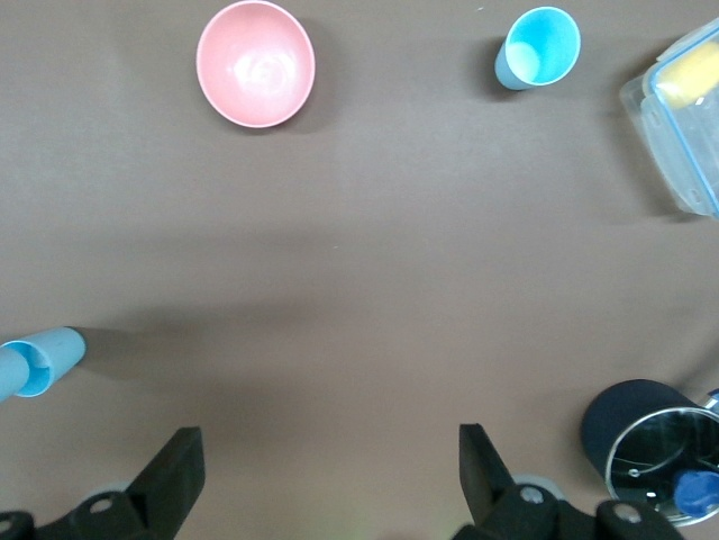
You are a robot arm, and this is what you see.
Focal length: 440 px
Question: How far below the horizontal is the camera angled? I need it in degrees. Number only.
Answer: 78

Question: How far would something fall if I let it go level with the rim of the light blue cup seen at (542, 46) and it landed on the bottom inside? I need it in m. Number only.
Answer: 0.068

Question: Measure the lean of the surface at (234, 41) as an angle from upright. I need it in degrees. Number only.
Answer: 55

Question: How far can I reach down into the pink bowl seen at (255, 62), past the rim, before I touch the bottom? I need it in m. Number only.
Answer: 0.035

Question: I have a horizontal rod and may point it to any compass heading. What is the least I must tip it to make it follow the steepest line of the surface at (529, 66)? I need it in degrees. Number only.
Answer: 5

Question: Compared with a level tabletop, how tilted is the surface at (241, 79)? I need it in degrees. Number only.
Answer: 19

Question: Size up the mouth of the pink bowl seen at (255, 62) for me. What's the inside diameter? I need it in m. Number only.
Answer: 0.125

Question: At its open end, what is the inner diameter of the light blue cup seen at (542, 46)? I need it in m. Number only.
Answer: 0.068

